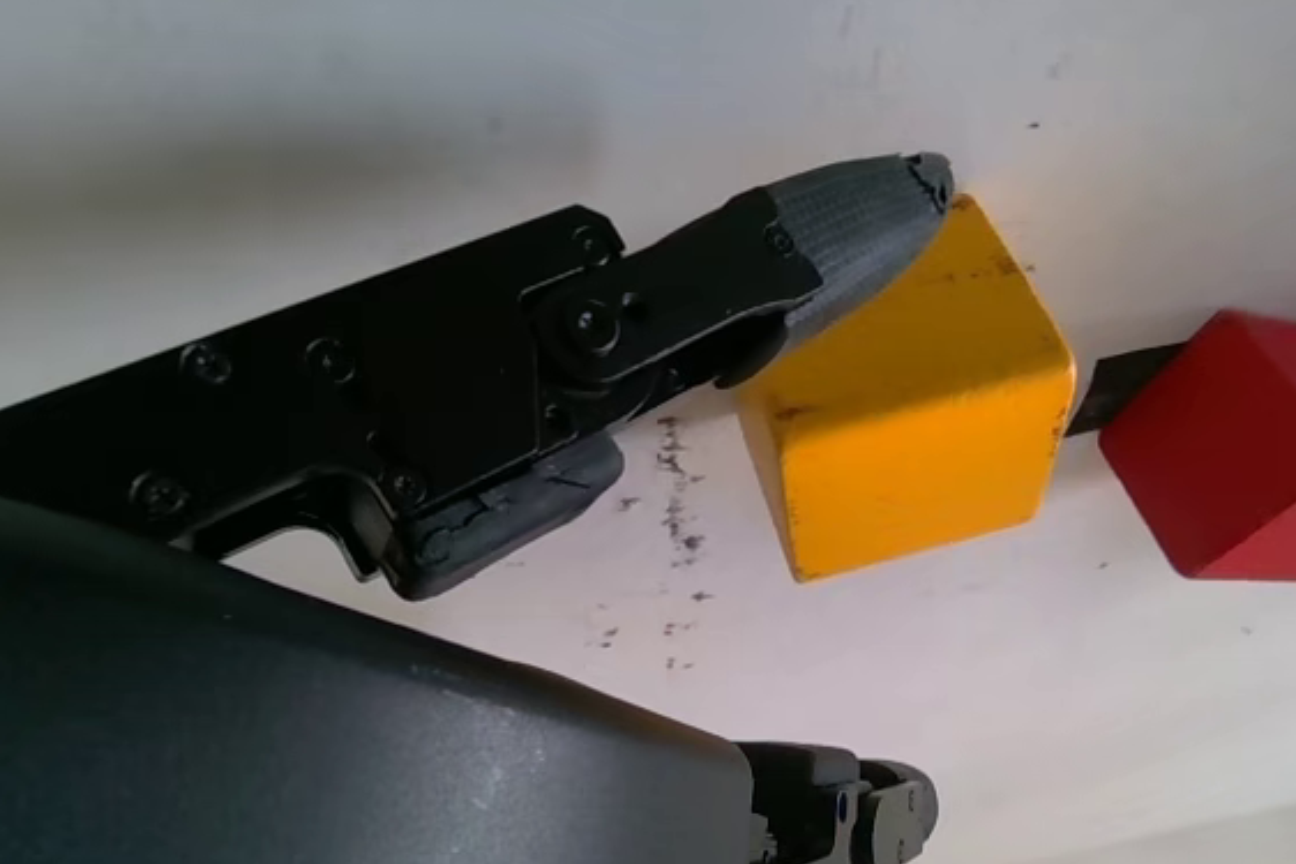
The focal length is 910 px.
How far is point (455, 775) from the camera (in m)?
0.065
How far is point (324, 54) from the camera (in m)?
0.127
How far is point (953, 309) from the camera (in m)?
0.149
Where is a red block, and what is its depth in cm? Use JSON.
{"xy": [1253, 452], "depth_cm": 19.6}
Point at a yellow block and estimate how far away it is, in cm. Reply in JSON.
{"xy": [905, 432], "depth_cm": 14.4}
